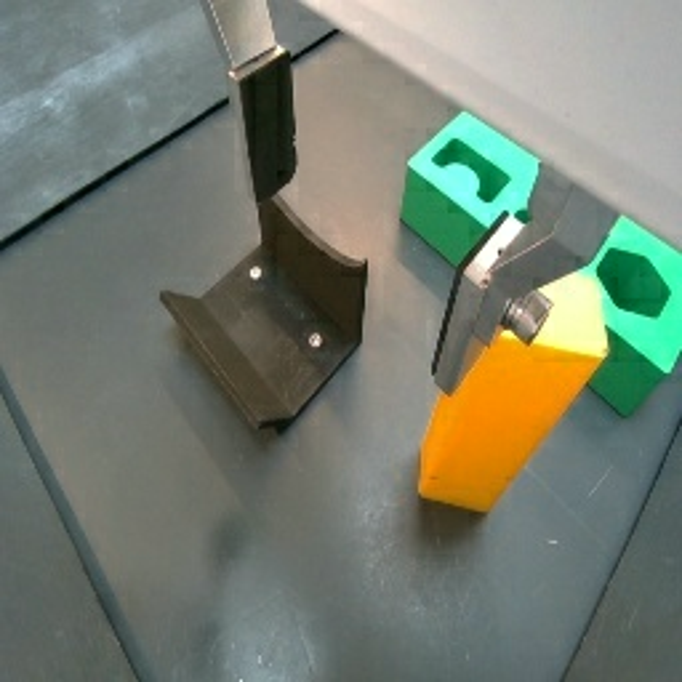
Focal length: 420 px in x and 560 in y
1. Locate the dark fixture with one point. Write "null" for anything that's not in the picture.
[267, 326]
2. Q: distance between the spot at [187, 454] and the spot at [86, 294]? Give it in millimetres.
~160 mm
